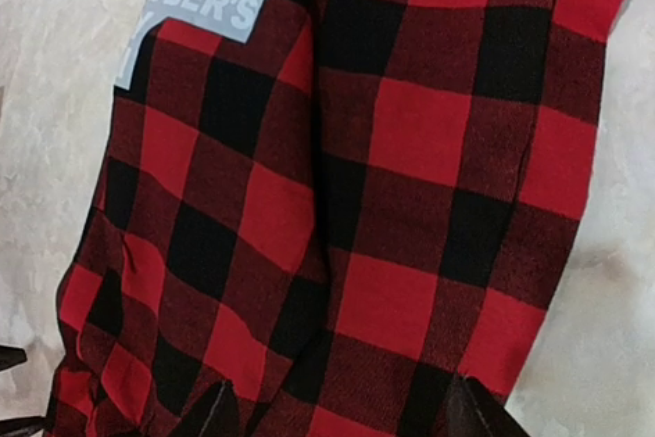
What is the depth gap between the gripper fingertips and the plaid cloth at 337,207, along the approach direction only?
About 11.5 cm, forward only.
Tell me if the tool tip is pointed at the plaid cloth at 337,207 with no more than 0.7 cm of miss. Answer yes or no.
no
